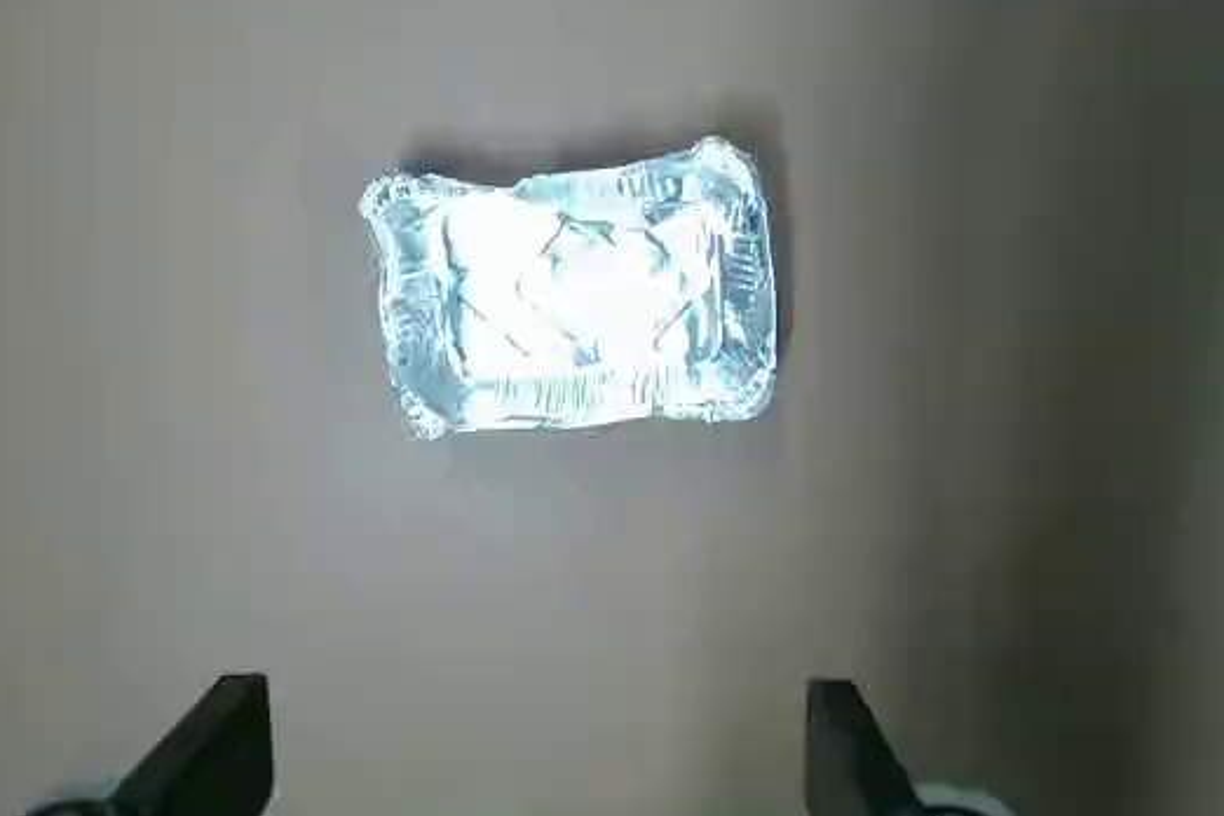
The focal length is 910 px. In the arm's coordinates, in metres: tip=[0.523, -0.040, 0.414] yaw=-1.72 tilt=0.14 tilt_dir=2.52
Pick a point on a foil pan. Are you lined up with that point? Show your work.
Foil pan: at (596, 296)
Going straight down, the gripper lands at: (631, 316)
Gap right in the image: about -0.022 m
Gap up in the image: about 0.012 m
Image right, in the arm's axes = (cos(yaw), sin(yaw)) = (cos(-1.72), sin(-1.72)) = (-0.149, -0.989)
Image up, in the arm's axes = (-sin(yaw), cos(yaw)) = (0.989, -0.149)
Move = gap right * image right + gap up * image up = -0.022 * (-0.149, -0.989) + 0.012 * (0.989, -0.149) = (0.015, 0.020) m
Target = tip + move = (0.523, -0.040) + (0.015, 0.020) = (0.538, -0.020) m
Distance to move = sqrt(0.015^2 + 0.020^2) = 0.025 m
Lined up (within 0.02 m)? 0.025 >= 0.02, so no
